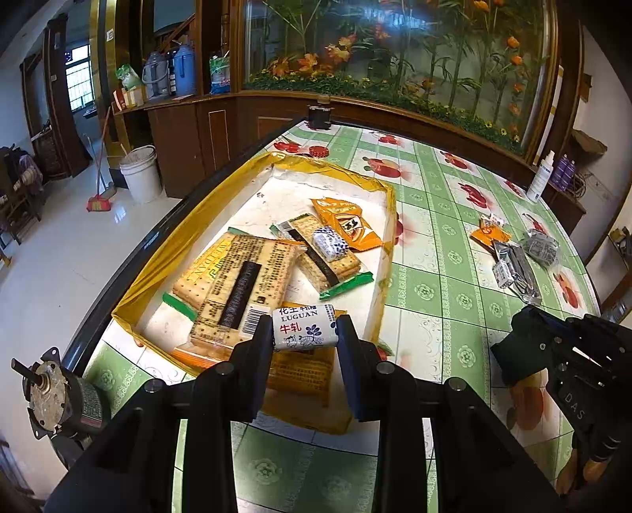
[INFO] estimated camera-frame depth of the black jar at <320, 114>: 54 centimeters.
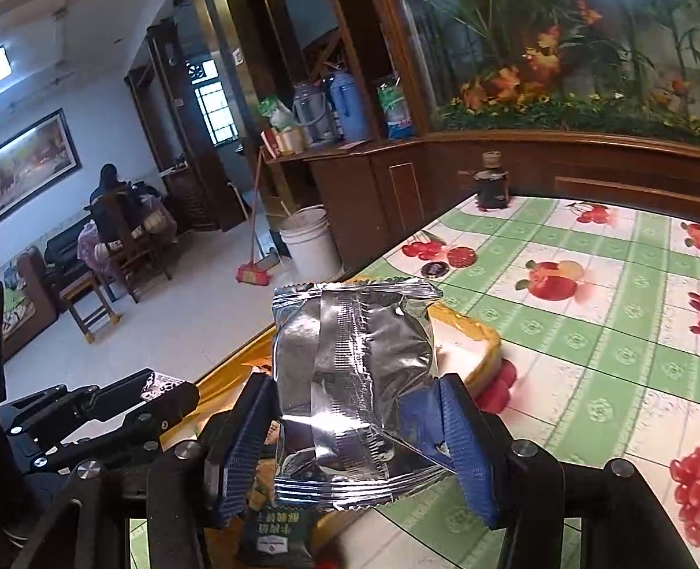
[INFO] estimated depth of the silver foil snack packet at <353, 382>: 11 centimeters.
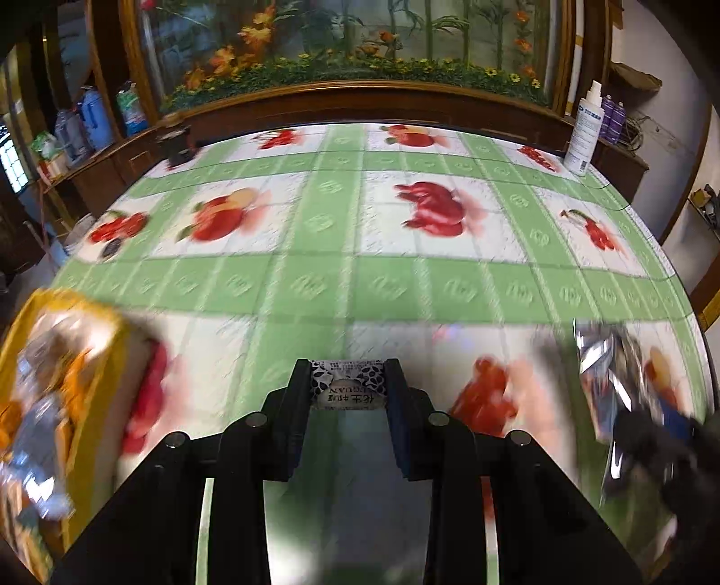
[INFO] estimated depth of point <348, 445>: 12 centimeters.
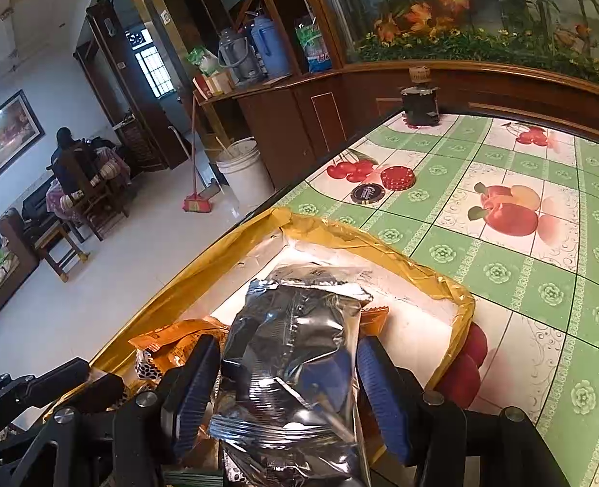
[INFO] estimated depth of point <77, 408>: 10 centimeters.
